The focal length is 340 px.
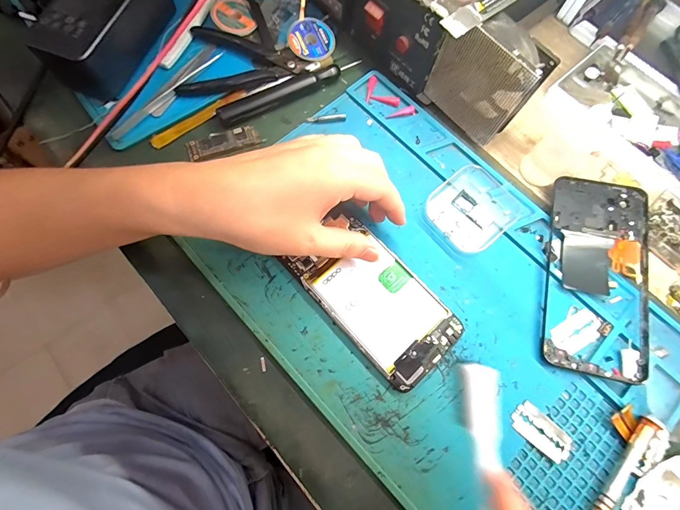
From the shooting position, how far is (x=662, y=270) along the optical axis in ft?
0.953

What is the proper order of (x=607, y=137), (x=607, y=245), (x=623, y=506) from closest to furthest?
(x=623, y=506) < (x=607, y=245) < (x=607, y=137)

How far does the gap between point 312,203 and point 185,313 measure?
13.9cm

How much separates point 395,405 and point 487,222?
167 mm

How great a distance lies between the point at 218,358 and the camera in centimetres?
25.1

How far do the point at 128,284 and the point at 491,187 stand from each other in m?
1.072

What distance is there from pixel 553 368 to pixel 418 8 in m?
0.294

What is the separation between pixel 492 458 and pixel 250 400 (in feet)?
0.522

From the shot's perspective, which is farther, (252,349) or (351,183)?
(252,349)

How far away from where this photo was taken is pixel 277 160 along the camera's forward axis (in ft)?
0.659

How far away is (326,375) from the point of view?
0.811ft

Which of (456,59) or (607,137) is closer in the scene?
(456,59)

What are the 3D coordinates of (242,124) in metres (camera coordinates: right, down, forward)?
(-0.089, -0.120, 0.307)

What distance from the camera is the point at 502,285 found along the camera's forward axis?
10.84 inches

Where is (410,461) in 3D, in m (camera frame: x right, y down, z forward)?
(0.049, 0.143, 0.233)

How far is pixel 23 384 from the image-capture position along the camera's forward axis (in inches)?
38.07

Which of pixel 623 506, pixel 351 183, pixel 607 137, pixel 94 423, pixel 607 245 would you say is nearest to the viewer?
pixel 351 183

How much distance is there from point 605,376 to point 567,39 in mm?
349

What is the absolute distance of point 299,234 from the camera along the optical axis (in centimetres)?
20.8

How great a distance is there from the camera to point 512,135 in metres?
0.328

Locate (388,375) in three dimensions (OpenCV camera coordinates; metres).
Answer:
(0.035, 0.087, 0.244)

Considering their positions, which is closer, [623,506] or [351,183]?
[351,183]

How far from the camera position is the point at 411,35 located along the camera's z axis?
27.7 cm
